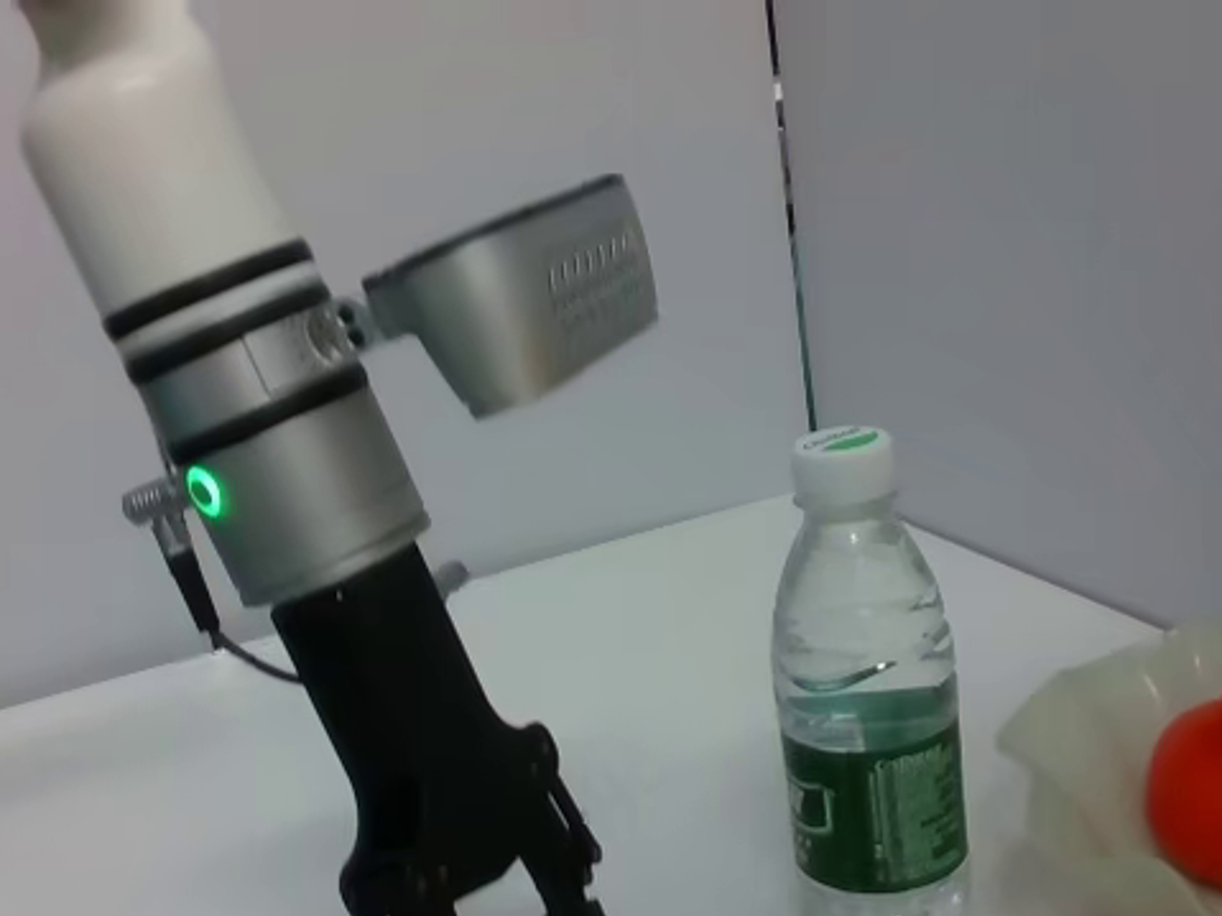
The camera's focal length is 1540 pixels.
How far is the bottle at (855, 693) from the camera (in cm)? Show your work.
Actual size ≈ 5.8 cm
Edges: (776, 701), (956, 683)
Size in pixels = sqrt((956 - 776)^2 + (701 - 683)^2) = 181 px
Distance = focal length * actual size / size in pixels = 1540 * 5.8 / 181 = 49.3 cm
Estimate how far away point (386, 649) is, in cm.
42.1
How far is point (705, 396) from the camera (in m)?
0.980
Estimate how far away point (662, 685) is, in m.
0.766
